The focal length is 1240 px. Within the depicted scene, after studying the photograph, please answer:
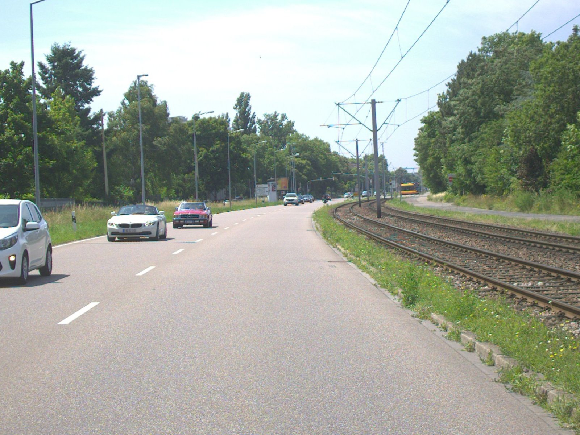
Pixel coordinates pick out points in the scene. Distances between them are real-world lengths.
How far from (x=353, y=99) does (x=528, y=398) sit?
69.4 m

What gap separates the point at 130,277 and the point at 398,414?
44.9 feet

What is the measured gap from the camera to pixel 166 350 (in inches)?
463

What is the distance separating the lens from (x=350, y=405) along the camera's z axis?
8.86 m

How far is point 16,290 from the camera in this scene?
19.4 metres

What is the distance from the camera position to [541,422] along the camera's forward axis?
26.9 ft

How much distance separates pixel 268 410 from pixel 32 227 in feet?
46.8

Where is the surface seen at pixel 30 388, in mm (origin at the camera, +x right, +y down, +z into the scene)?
(-1979, 1297, 9476)

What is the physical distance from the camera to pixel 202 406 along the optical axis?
28.9 ft

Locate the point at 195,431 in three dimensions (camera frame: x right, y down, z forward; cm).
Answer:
(-60, 134, 782)

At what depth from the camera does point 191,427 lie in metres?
7.92

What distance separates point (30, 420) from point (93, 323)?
19.6 ft

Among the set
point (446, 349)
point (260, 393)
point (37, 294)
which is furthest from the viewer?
point (37, 294)

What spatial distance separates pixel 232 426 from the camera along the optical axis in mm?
7970

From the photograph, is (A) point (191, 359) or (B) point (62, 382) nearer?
(B) point (62, 382)

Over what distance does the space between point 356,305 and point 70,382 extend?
23.7 feet

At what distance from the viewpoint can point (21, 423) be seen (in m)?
8.02

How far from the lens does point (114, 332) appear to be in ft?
44.0

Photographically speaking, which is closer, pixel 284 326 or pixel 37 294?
pixel 284 326

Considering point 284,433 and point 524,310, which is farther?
point 524,310

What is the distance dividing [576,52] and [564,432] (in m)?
75.0

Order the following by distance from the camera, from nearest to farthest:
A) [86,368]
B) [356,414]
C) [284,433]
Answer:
[284,433] → [356,414] → [86,368]

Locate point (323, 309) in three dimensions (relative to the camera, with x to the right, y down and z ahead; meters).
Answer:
(0.43, 1.17, 15.94)
